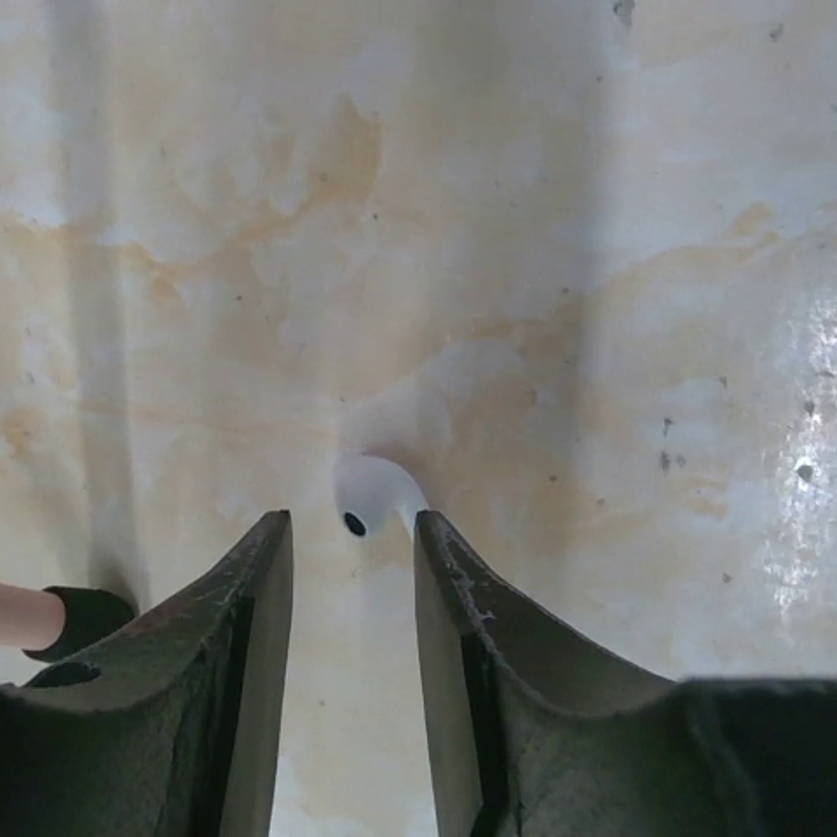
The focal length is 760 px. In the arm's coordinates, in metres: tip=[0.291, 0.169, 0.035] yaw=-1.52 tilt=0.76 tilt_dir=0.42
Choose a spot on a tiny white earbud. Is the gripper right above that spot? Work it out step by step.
Tiny white earbud: at (375, 489)
Spot straight below the gripper: (383, 502)
Offset right in the image ≈ -0.002 m
Offset up in the image ≈ 0.002 m
Image right, in the arm's axes = (cos(yaw), sin(yaw)) = (cos(-1.52), sin(-1.52)) = (0.051, -0.999)
Image up, in the arm's axes = (-sin(yaw), cos(yaw)) = (0.999, 0.051)
Move = offset right × image right + offset up × image up = -0.002 × (0.051, -0.999) + 0.002 × (0.999, 0.051) = (0.002, 0.002) m
New position = tip + move = (0.291, 0.169) + (0.002, 0.002) = (0.293, 0.171) m
Length of the move = √(0.002² + 0.002²) = 0.003 m
Lined up (within 0.02 m)? 0.003 < 0.02, so yes
